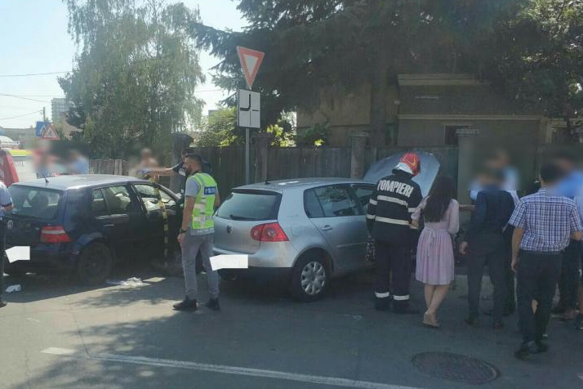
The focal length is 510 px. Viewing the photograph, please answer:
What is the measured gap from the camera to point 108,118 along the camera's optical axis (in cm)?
3181

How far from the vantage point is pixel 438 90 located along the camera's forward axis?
13.6m

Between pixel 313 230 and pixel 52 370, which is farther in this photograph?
pixel 313 230

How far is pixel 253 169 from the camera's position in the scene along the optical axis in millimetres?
11253

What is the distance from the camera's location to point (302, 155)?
10743 millimetres

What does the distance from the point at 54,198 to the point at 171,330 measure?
2.96 metres

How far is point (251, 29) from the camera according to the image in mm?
10631

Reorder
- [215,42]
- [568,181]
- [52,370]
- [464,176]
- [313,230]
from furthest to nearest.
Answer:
[215,42] > [464,176] > [313,230] > [568,181] > [52,370]

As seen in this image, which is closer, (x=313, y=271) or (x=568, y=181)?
(x=568, y=181)

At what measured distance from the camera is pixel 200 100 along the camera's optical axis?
112ft

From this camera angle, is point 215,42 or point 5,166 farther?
point 5,166

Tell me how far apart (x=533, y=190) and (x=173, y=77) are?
29257mm

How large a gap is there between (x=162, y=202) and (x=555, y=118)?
9.45 meters

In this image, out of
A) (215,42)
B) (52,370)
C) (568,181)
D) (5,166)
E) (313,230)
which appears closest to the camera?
(52,370)

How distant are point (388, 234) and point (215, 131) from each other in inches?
809

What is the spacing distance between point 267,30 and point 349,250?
219 inches

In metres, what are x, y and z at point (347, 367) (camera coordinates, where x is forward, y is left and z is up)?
(4.49, -0.49, -1.52)

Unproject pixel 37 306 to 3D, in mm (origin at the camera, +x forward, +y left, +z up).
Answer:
(6281, 3140, -1381)

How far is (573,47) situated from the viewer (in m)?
11.0

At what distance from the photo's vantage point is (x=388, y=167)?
8.89 m

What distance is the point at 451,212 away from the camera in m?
5.62

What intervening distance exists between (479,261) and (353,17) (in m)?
5.40

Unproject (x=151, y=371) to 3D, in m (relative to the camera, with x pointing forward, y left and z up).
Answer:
(4.35, 1.20, -1.51)
